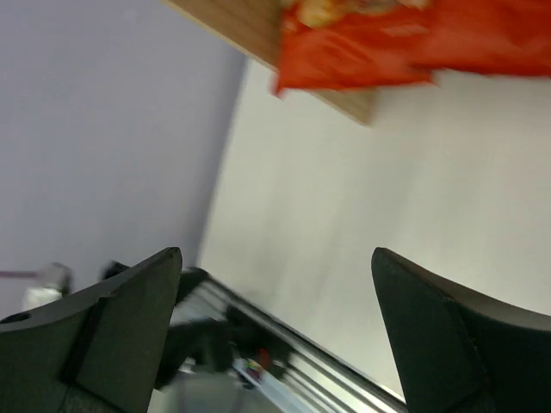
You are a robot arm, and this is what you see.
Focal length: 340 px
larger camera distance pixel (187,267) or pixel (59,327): pixel (187,267)
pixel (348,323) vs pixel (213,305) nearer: pixel (348,323)
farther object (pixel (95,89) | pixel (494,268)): pixel (95,89)
